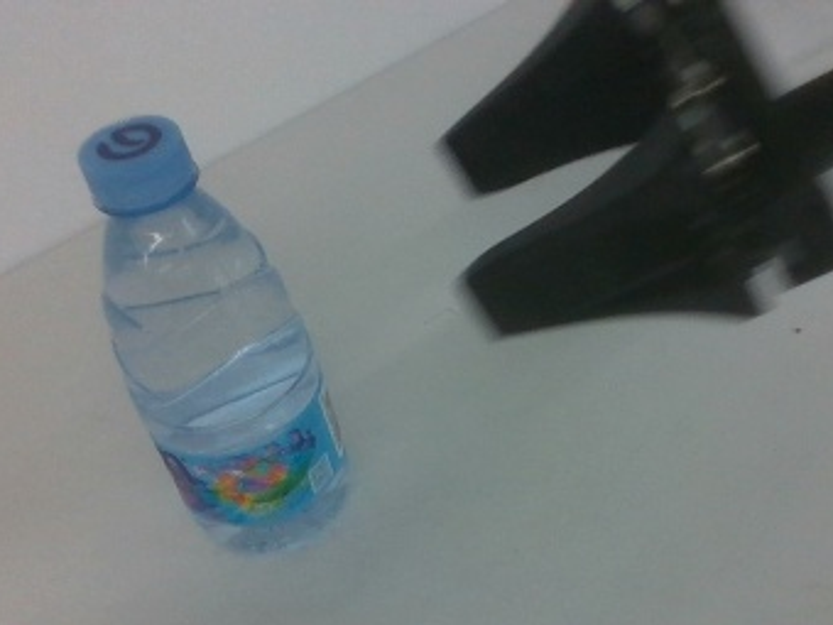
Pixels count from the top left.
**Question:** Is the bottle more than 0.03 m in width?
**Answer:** yes

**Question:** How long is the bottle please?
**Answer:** ~0.163 m

